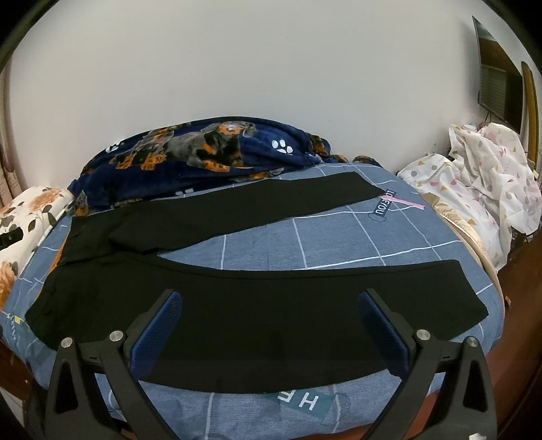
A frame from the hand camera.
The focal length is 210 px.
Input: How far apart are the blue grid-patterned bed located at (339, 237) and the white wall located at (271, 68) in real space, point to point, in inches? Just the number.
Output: 21.0
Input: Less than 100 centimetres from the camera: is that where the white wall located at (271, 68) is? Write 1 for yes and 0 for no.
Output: 1
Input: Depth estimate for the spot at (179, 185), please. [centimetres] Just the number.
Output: 47.6
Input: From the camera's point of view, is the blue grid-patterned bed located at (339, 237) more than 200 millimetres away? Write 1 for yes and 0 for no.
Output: 1
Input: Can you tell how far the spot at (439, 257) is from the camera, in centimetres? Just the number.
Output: 27.7
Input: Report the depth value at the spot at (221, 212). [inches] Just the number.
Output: 16.2
